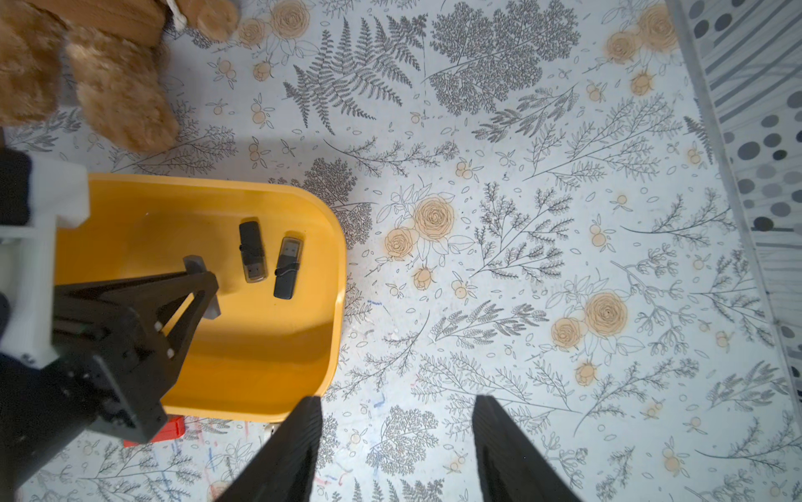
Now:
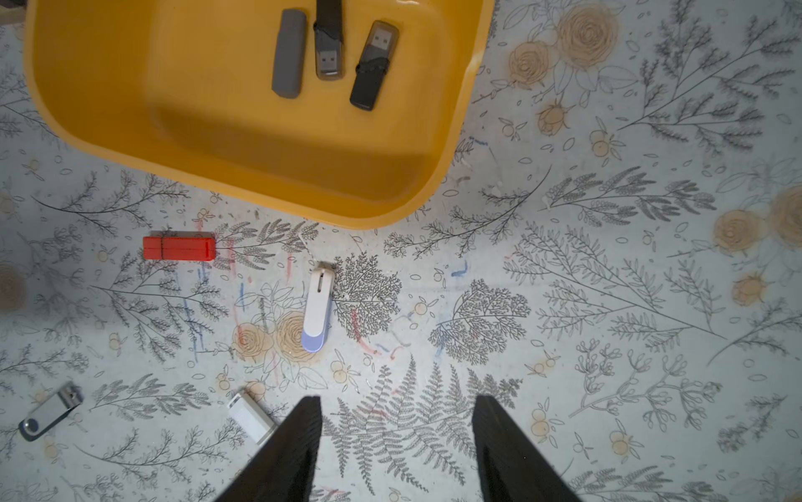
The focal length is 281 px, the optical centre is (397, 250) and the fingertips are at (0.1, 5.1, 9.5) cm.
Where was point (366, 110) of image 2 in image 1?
[287, 299]
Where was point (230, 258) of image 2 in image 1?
[197, 429]
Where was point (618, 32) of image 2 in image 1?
[454, 213]
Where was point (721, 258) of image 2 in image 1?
[561, 354]
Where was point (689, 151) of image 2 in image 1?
[520, 283]
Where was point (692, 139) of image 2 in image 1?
[520, 275]
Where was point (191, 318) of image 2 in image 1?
[170, 487]
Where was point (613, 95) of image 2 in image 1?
[461, 255]
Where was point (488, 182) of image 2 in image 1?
[388, 330]
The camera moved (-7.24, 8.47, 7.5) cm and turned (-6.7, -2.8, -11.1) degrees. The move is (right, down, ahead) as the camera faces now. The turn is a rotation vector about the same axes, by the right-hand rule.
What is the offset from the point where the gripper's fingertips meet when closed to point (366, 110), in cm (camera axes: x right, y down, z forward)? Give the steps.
In image 1: (287, 299)
Lens distortion: small, but non-square pixels can throw off triangulation
Depth by eye ≈ 20.0 cm
Right of the camera ≈ -2.2 cm
Down from the camera ≈ -9.3 cm
From the fingertips = (right, down, depth) − fingertips = (-2.2, -9.3, 20.0) − (0.1, 5.1, 9.5) = (-2.3, -14.4, 10.5) cm
Between the fingers? no
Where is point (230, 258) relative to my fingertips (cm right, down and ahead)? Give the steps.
In image 1: (197, 429)
Lens distortion: small, but non-square pixels can throw off triangulation
Depth by eye ≈ 22.4 cm
Right of the camera = (x − centre x) × depth ÷ focal length = (230 − 397) × 22.4 ÷ 281 = -13.3 cm
Down from the camera = (y − centre y) × depth ÷ focal length = (258 − 250) × 22.4 ÷ 281 = 0.6 cm
From the fingertips = (right, down, depth) − fingertips = (-13.3, 0.6, 22.4) − (0.1, 5.1, 9.5) = (-13.4, -4.5, 12.9) cm
Between the fingers? no
